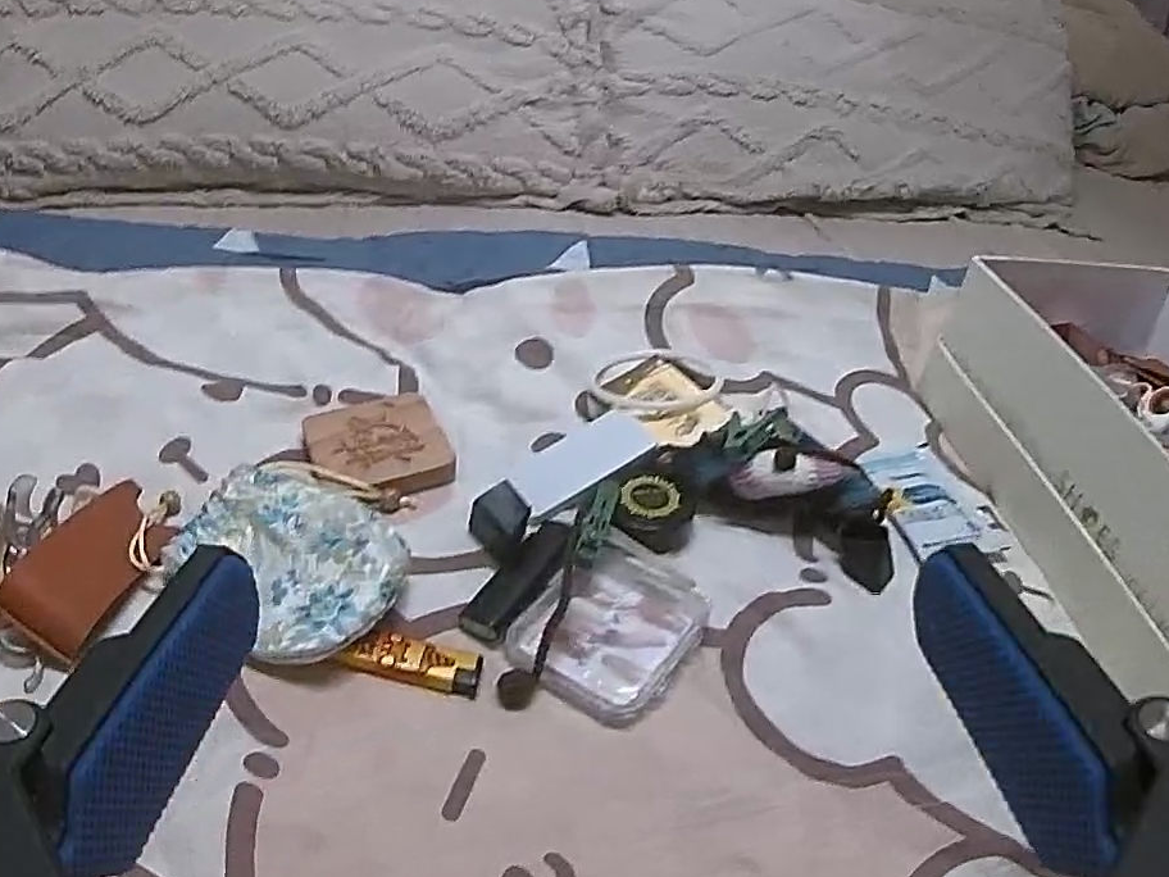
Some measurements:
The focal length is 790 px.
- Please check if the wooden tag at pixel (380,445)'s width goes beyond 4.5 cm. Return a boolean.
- True
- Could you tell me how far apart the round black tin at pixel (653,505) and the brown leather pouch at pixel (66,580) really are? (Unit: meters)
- Straight line: 0.283 m.
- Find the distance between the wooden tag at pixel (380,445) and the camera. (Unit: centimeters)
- 41.0 cm.
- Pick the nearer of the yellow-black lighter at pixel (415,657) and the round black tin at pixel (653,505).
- The yellow-black lighter, I think.
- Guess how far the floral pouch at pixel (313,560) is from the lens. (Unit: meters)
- Maybe 0.330 m.
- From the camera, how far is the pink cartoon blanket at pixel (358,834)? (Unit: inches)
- 9.5 in.
